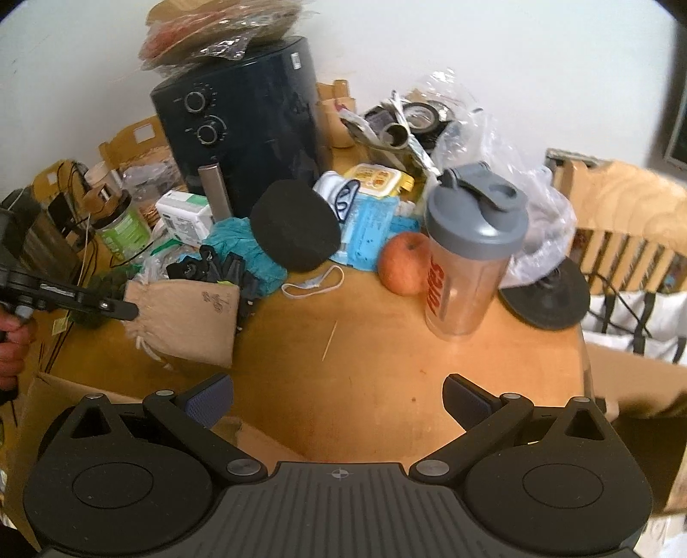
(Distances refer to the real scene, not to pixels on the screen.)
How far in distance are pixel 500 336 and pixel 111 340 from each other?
578mm

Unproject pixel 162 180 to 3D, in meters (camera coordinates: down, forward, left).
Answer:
(-0.276, 0.640, 0.413)

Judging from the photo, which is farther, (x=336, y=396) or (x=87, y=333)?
(x=87, y=333)

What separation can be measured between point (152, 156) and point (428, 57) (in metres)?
0.732

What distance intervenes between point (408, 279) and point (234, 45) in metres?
0.369

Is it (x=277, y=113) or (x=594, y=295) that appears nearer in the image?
(x=277, y=113)

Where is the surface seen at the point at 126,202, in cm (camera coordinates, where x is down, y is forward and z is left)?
(-17.7, 48.2, 39.1)

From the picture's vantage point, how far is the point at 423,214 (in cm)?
47.0

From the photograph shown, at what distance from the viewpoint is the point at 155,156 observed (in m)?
0.678

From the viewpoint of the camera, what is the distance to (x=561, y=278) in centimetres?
36.5

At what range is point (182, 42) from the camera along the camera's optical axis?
0.260 m

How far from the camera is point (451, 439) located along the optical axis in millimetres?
297

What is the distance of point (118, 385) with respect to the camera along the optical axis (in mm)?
381

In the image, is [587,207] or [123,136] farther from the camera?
[123,136]

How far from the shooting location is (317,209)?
0.442m

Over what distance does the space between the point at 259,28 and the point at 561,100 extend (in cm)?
73.5

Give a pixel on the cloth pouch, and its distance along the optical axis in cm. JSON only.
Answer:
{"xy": [189, 318], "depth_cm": 30.0}

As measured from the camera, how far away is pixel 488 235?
0.223m
